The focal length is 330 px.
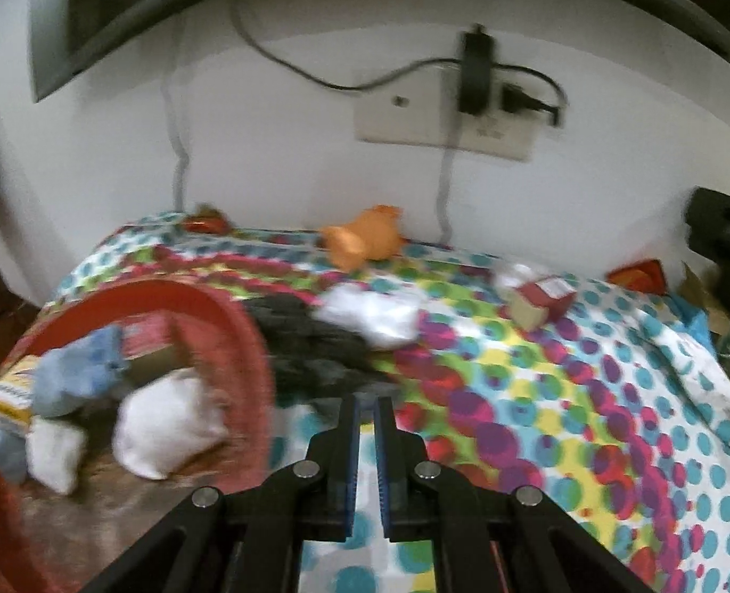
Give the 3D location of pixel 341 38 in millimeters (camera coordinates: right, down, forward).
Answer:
(-22, -252, 244)

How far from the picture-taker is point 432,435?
191 mm

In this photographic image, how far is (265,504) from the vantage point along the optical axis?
62 mm

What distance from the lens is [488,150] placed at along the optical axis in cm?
27.7

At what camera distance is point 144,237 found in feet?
1.23

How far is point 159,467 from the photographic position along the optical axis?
0.488 ft

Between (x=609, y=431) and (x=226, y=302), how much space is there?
1.011 feet

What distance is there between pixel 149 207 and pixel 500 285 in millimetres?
531

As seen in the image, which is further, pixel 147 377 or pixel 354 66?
pixel 354 66

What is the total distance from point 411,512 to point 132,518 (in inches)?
7.84

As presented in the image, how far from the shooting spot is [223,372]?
0.23 metres

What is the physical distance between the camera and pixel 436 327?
267 mm

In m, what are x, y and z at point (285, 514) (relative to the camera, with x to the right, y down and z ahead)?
(-0.018, 0.048, 0.059)

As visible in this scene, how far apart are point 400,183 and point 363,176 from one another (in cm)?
4.1

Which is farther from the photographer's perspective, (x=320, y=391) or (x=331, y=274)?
(x=331, y=274)

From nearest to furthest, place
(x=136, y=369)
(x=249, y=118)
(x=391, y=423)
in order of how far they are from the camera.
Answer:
(x=391, y=423)
(x=136, y=369)
(x=249, y=118)

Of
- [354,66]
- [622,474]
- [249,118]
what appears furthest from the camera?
[249,118]

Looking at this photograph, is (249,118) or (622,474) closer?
(622,474)

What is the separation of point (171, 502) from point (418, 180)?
0.35 meters

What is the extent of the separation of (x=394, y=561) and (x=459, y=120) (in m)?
0.34

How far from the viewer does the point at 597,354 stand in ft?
0.75

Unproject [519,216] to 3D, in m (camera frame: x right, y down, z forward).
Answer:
(0.163, -0.087, 0.312)

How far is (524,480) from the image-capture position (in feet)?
0.52
